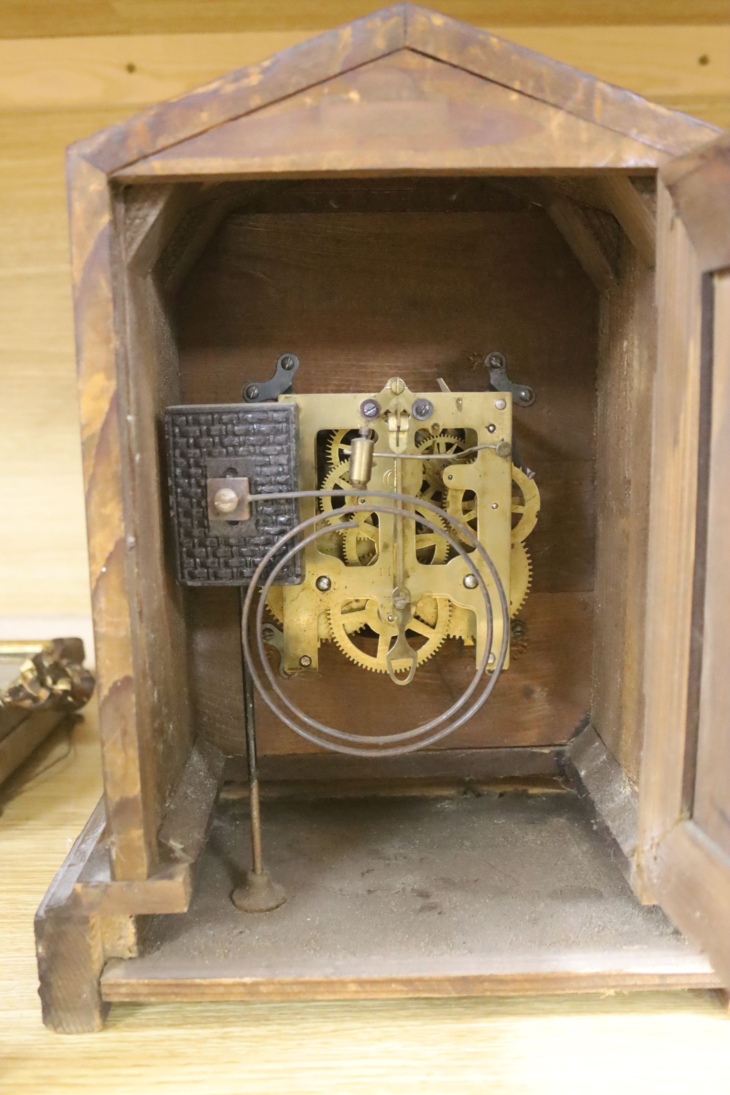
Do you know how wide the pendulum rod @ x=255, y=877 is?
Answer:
Around 0.003 m, I'd say.
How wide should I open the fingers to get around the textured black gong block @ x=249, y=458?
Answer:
Roughly 0.046 m.
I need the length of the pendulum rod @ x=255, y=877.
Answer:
It's 0.121 m long.
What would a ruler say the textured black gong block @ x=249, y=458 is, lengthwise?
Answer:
Somewhere around 0.068 m.
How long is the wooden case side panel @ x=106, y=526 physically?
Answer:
around 0.240 m
